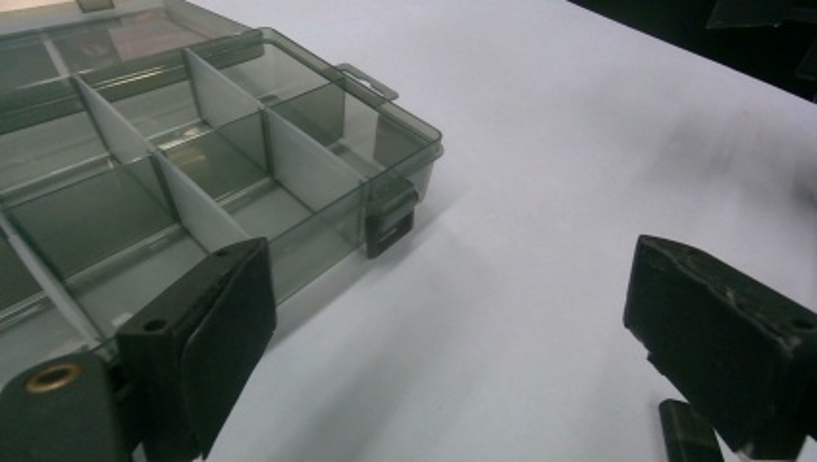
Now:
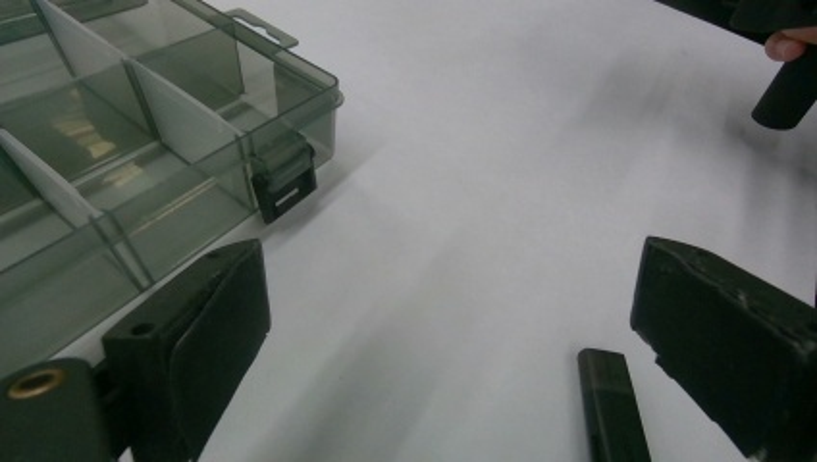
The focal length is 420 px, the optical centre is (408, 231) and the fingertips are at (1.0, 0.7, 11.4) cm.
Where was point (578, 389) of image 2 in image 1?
[661, 438]
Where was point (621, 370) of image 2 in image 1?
[705, 424]
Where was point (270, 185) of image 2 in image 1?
[381, 225]
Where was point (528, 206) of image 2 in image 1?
[603, 256]
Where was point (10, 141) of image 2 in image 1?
[177, 172]
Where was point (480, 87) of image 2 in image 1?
[552, 140]
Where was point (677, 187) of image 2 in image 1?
[745, 247]
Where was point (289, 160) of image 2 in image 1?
[399, 204]
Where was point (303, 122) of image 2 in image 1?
[411, 171]
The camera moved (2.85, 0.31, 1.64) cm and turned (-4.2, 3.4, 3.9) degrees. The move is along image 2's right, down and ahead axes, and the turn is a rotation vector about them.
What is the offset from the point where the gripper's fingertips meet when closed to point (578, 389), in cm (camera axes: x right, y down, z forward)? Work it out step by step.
Same point in image 1: (661, 438)
Lens distortion: small
Without the rotation = (661, 438) rotated by (4.2, -3.4, -3.9) degrees = (633, 379)
Disparity in x = 633 - 578 = 55 px
Pixels from centre = 633 - 408 = 225 px
Depth = (focal length * move right - pixels from centre * move ahead) / disparity = (420 * 2.85 - 225 * 1.64) / 55 = (1197 - 369) / 55 = 828 / 55 = 15.1 cm
Right of the camera = (x - centre x) * depth / focal length = (578 - 408) * 15.1 / 420 = 6.1 cm
Down from the camera = (y - centre y) * depth / focal length = (389 - 231) * 15.1 / 420 = 5.7 cm
From the fingertips = (right, down, depth) - fingertips = (6.1, 5.7, 15.1) - (1.0, 0.7, 11.4) = (5.1, 5.0, 3.7) cm
Between the fingers? no
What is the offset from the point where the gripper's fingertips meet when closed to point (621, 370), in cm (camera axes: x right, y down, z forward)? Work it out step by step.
Same point in image 1: (705, 424)
Lens distortion: small
Without the rotation = (705, 424) rotated by (4.2, -3.4, -3.9) degrees = (672, 363)
Disparity in x = 672 - 621 = 51 px
Pixels from centre = 672 - 408 = 264 px
Depth = (focal length * move right - pixels from centre * move ahead) / disparity = (420 * 2.85 - 264 * 1.64) / 51 = (1197 - 432.96) / 51 = 764.04 / 51 = 15.0 cm
Right of the camera = (x - centre x) * depth / focal length = (621 - 408) * 15.0 / 420 = 7.6 cm
Down from the camera = (y - centre y) * depth / focal length = (370 - 231) * 15.0 / 420 = 5.0 cm
From the fingertips = (right, down, depth) - fingertips = (7.6, 5.0, 15.0) - (1.0, 0.7, 11.4) = (6.6, 4.3, 3.6) cm
Between the fingers? no
